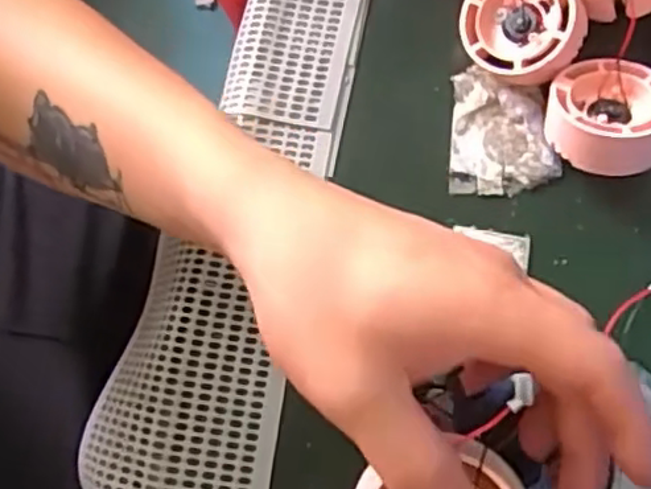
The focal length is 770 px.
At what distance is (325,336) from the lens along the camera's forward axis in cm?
23.7

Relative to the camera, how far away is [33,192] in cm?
50.0

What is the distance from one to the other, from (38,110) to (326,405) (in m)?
0.174

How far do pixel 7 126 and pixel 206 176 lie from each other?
0.395 ft

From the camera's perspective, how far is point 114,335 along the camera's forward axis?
480 millimetres

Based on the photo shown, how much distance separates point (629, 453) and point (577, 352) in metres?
0.044

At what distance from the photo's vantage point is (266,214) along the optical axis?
0.253 meters

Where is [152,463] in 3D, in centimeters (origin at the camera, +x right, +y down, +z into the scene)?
(-7.7, 9.6, 36.4)

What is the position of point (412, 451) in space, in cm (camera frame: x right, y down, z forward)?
(2.6, 6.0, 23.9)

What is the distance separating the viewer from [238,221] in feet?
0.835

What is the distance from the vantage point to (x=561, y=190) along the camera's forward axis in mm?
366

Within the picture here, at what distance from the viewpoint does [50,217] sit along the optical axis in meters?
0.499

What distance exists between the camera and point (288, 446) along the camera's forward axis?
0.352 metres

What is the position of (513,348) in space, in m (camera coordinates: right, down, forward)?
(0.057, 0.030, 0.236)

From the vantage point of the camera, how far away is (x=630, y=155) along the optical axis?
0.329 m
